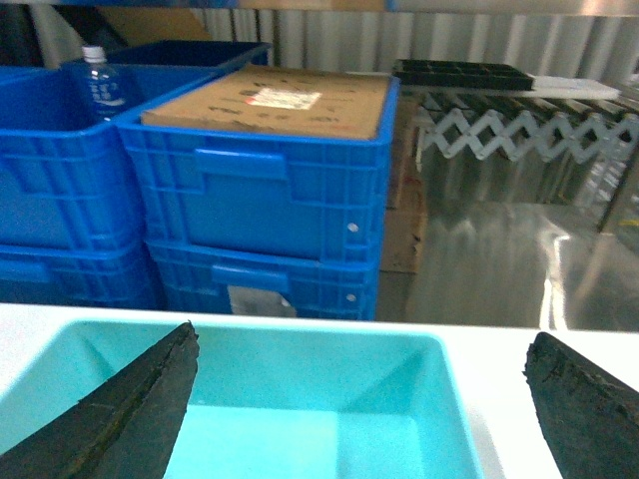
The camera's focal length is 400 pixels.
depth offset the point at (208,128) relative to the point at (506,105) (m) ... -0.824
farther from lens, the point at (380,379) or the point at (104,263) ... point at (104,263)
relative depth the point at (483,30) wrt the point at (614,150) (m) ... 0.340
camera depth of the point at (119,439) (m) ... 0.067
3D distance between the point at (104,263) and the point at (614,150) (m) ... 1.491
